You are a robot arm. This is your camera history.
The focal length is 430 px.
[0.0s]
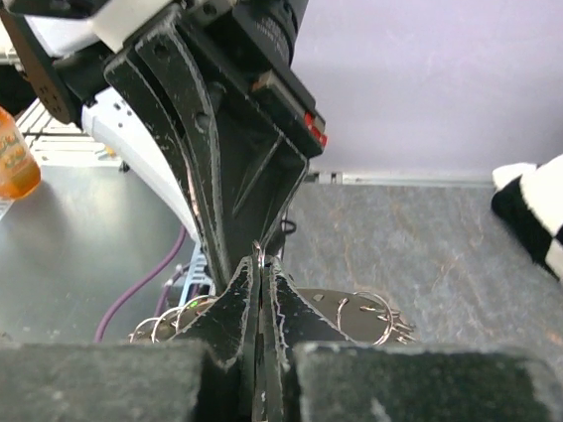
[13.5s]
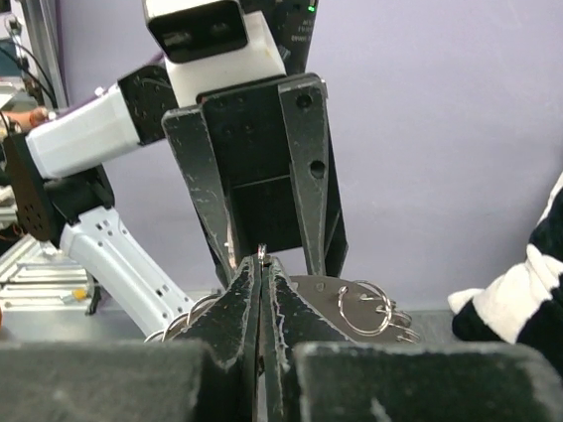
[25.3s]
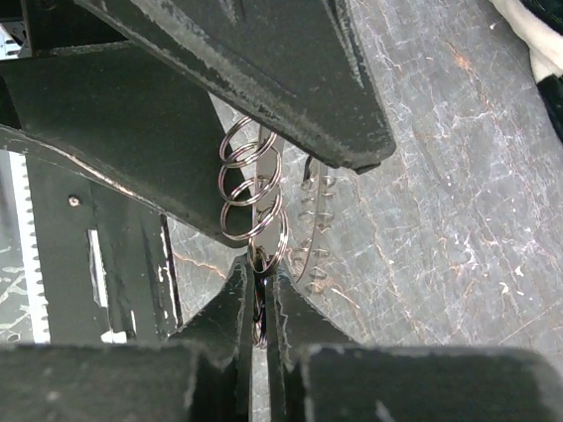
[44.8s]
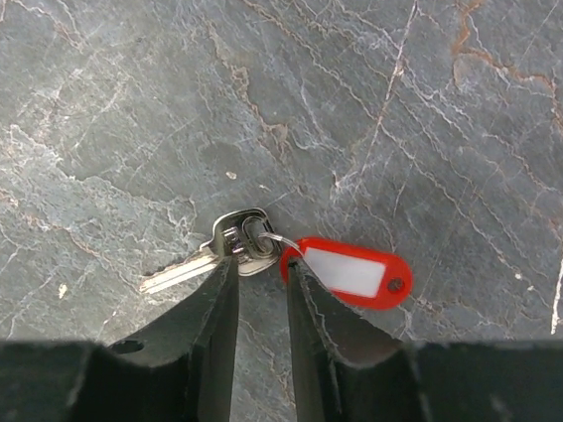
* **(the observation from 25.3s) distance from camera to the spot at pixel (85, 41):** 13 cm
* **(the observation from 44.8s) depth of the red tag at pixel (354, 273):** 16 cm
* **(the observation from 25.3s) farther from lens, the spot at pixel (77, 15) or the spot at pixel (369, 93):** the spot at pixel (77, 15)
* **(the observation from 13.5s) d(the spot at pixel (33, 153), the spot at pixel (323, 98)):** 37 cm
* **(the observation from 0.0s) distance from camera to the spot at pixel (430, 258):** 60 cm
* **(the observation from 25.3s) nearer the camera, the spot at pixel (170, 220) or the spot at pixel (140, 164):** the spot at pixel (140, 164)
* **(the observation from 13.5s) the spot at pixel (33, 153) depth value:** 44 cm
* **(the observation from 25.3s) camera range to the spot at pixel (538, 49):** 43 cm
